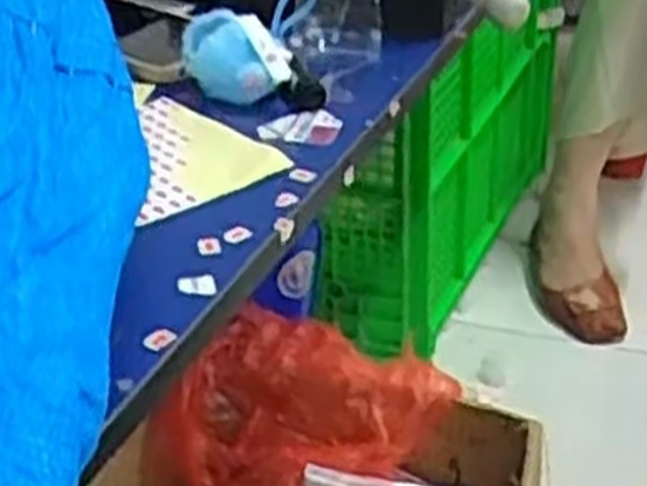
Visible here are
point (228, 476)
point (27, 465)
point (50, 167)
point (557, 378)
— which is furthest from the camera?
point (557, 378)

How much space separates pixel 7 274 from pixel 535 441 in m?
0.569

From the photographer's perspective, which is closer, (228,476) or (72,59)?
(72,59)

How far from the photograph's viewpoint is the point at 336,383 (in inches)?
35.91

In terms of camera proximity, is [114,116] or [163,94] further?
[163,94]

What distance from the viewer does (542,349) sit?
136.4cm

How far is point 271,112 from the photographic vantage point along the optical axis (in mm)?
625

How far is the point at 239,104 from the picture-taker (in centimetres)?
64.4

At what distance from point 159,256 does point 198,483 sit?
0.423 meters

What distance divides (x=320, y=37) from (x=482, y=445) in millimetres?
359

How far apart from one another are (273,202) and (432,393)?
38.2cm

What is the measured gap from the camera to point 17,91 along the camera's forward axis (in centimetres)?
40.9

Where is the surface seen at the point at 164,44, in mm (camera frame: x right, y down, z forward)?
(-114, -142, 815)

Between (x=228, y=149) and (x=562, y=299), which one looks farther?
(x=562, y=299)

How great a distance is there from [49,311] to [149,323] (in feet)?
0.339

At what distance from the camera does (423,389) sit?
886 millimetres

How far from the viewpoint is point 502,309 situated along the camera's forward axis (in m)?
1.418

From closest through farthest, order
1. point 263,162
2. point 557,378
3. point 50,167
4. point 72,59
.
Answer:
point 50,167, point 72,59, point 263,162, point 557,378

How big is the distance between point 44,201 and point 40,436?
4.40 inches

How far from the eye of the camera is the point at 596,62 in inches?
53.08

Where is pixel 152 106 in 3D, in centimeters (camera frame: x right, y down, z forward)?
(-9.6, -7.7, 64.4)

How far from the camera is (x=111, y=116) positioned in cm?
48.2

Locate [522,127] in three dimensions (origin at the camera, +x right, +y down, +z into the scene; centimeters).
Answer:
(26.8, -15.7, 157.8)
